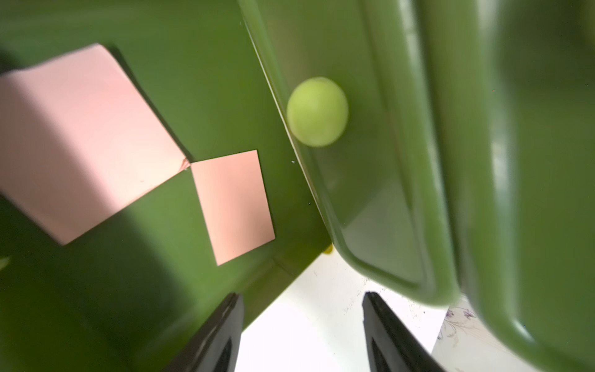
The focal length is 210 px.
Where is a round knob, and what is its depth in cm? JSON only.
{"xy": [317, 105], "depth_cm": 7.6}
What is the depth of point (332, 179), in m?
0.11
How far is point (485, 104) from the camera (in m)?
0.05
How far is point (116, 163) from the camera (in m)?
0.13
